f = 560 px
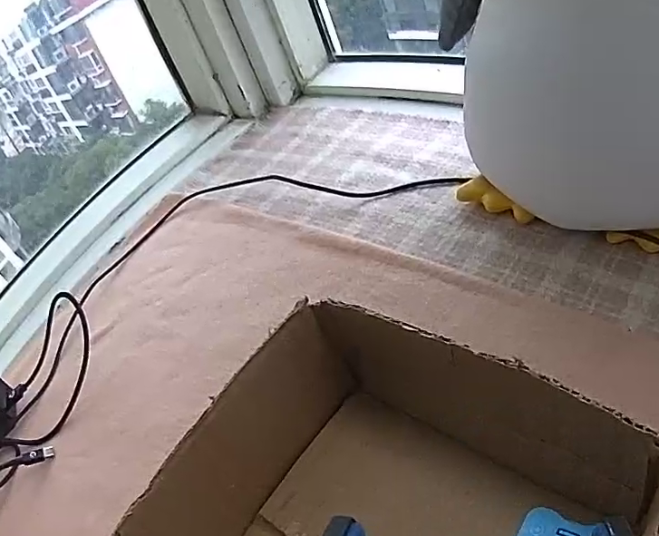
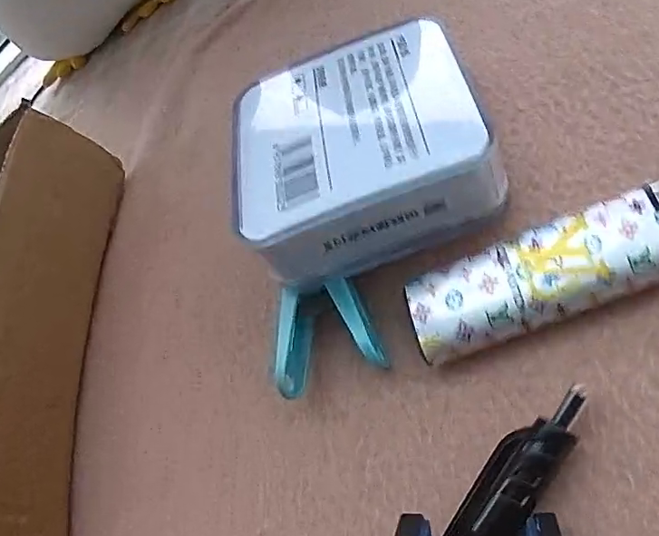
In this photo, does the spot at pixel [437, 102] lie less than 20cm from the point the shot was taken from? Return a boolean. True
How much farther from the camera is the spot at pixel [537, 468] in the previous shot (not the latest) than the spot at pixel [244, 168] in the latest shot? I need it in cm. 4.2
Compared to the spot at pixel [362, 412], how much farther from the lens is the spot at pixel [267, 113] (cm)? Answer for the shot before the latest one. 32.9
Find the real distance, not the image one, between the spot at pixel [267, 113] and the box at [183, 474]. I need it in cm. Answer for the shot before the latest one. 44.9
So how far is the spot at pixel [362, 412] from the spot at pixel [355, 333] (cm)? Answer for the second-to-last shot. 4.7
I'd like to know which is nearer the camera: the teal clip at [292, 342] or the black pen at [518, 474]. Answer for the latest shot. black pen
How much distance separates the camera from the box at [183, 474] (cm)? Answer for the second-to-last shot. 21.7
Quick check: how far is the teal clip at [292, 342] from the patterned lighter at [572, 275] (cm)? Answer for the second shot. 7.6
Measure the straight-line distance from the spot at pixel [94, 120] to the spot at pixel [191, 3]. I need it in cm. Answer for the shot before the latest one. 14.6
